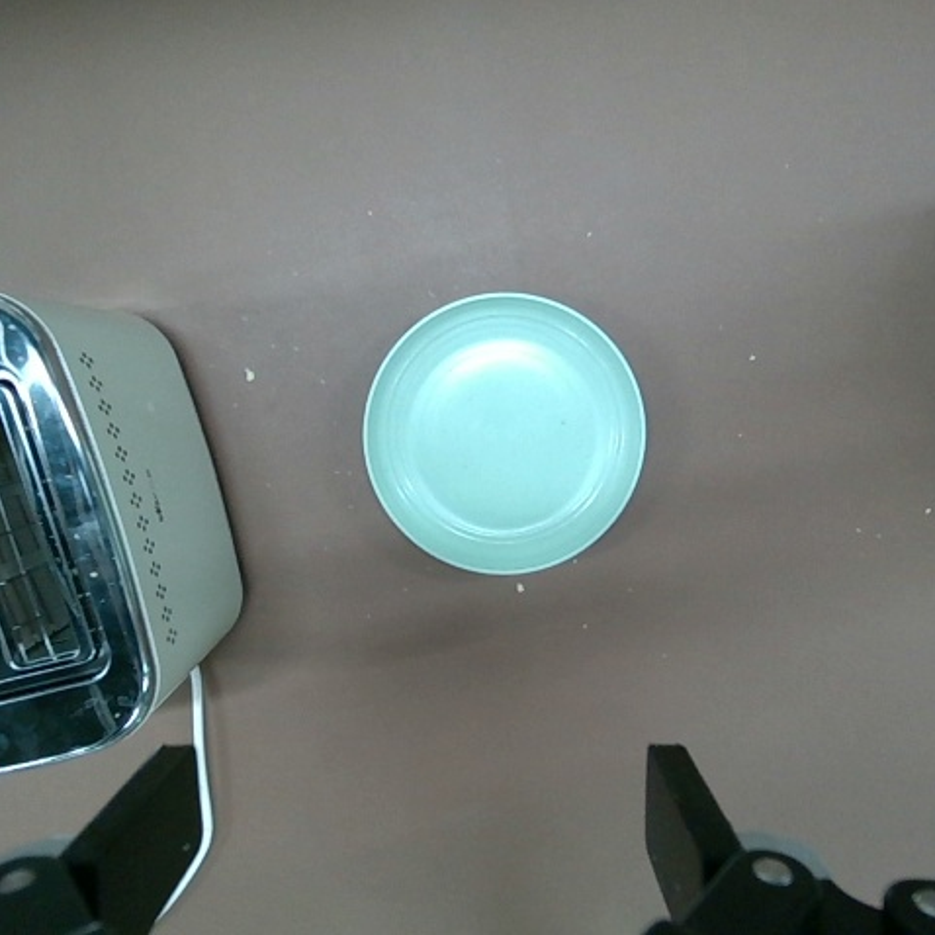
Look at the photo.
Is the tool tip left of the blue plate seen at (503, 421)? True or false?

True

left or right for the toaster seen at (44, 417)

Left

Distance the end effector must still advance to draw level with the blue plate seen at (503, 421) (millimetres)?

About 390 millimetres

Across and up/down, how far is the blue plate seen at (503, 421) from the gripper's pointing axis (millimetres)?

31 millimetres to the right and 66 millimetres up

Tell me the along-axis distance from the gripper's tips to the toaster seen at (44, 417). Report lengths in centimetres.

About 21.3 centimetres

